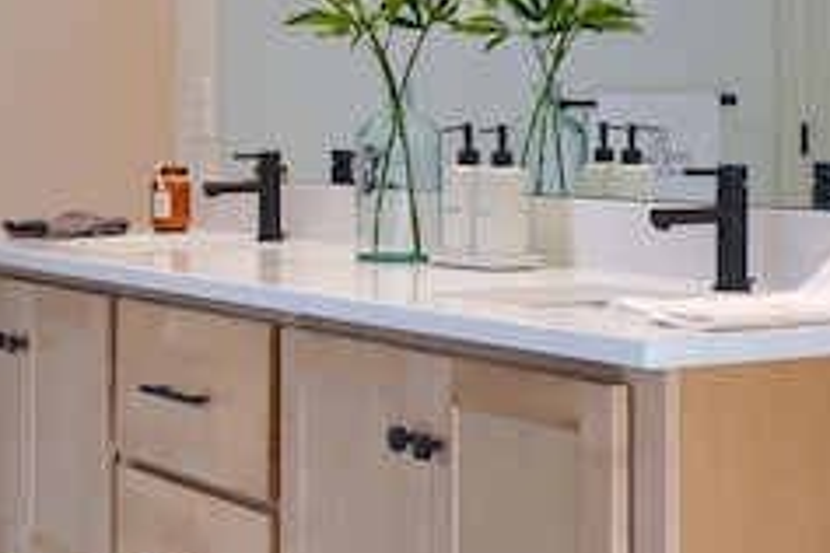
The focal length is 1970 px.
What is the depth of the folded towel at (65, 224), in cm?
336.7
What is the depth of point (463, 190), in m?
2.89
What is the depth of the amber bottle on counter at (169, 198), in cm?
362.5
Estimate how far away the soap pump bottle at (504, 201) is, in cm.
283.0
